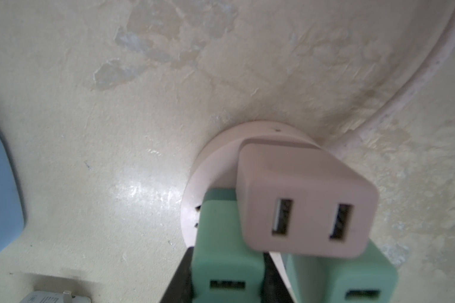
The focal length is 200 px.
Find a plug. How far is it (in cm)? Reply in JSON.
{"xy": [227, 267], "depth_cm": 6.8}
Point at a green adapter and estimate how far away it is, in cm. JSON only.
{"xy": [344, 290], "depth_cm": 7.1}
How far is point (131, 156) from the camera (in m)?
0.136
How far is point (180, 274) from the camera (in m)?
0.074
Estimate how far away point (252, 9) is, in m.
0.110
